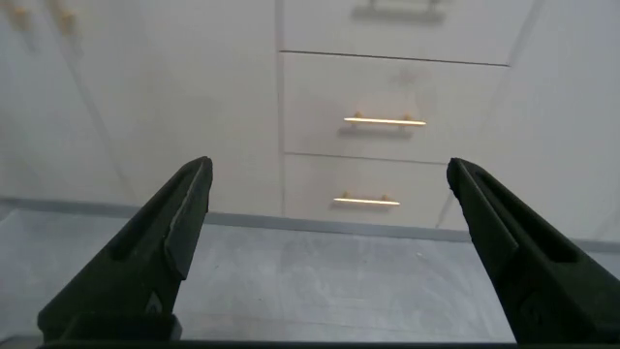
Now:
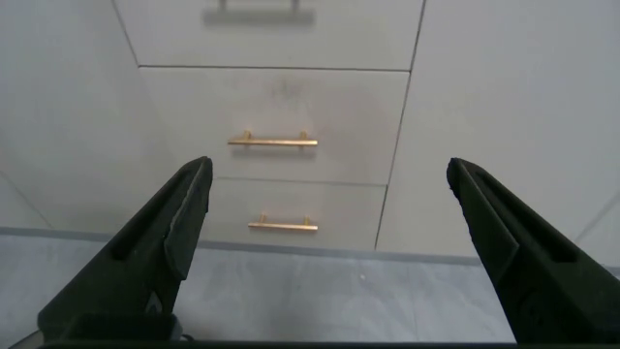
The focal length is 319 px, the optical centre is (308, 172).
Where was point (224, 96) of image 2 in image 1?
[351, 81]
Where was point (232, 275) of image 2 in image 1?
[306, 251]
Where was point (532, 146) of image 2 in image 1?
[586, 131]
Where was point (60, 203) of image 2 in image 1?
[152, 181]
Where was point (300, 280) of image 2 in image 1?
[369, 254]
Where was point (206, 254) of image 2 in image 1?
[274, 232]
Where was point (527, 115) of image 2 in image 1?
[588, 104]
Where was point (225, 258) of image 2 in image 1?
[296, 236]
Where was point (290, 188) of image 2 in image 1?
[378, 166]
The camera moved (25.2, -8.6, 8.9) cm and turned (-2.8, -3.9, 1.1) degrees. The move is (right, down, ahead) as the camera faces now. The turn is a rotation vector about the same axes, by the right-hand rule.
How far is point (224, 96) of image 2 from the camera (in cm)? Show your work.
Same point in image 1: (351, 81)
Lens distortion: small
With the camera's turn undone = (351, 81) rotated by (2.8, 3.9, -1.1) degrees = (372, 62)
Disparity in x = 372 - 224 = 148 px
Pixels from centre = 372 - 308 = 64 px
Depth = (focal length * move right - pixels from centre * move ahead) / disparity = (319 * 25.2 - 64 * 8.9) / 148 = (8038.8 - 569.6) / 148 = 7469.2 / 148 = 50.5 cm
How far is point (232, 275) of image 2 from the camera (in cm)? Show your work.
Same point in image 1: (306, 251)
Lens distortion: small
With the camera's turn undone = (306, 251) rotated by (2.8, 3.9, -1.1) degrees = (329, 235)
Disparity in x = 329 - 232 = 97 px
Pixels from centre = 329 - 308 = 21 px
Depth = (focal length * move right - pixels from centre * move ahead) / disparity = (319 * 25.2 - 21 * 8.9) / 97 = (8038.8 - 186.9) / 97 = 7851.9 / 97 = 80.9 cm
